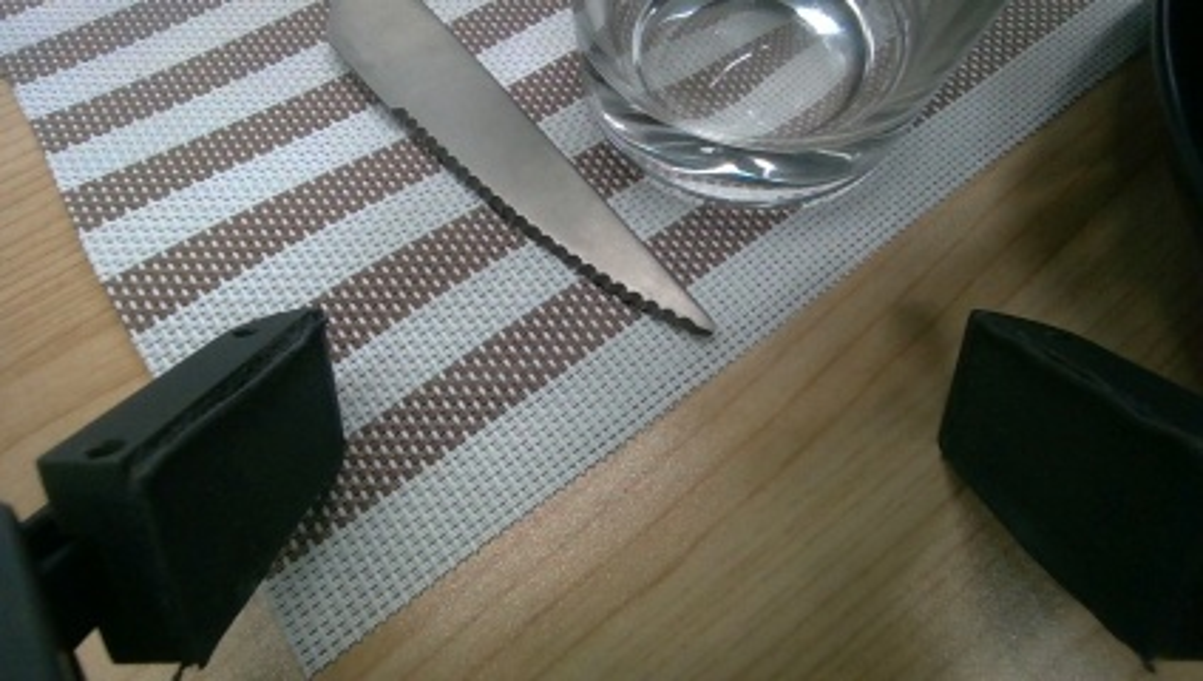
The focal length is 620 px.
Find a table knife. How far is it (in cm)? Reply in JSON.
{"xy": [517, 151], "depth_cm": 11.5}
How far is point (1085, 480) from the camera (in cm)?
6.6
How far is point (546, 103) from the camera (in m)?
0.121
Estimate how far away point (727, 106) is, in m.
0.121
